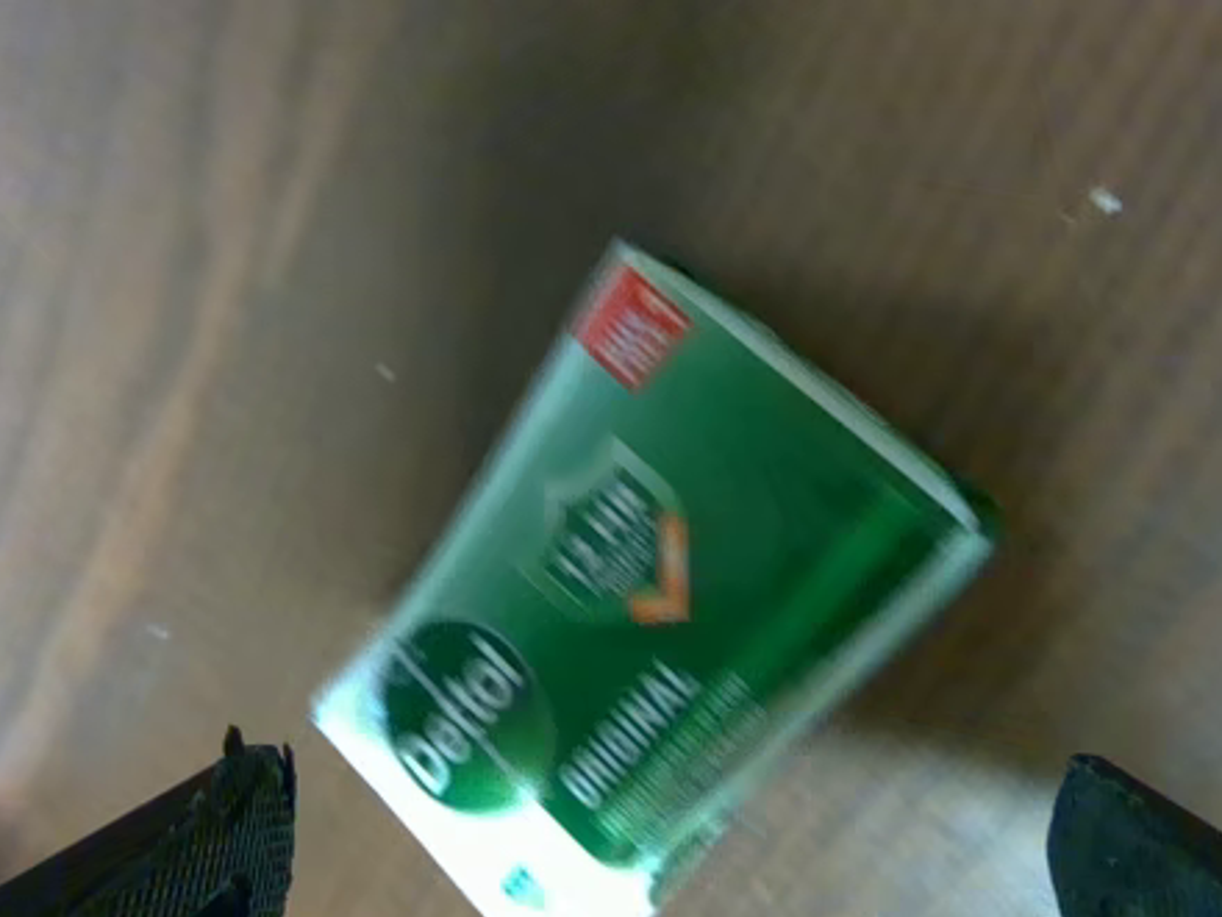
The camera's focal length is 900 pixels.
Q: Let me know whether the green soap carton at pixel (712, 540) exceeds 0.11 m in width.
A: no
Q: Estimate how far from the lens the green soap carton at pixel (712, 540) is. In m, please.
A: About 0.103 m.
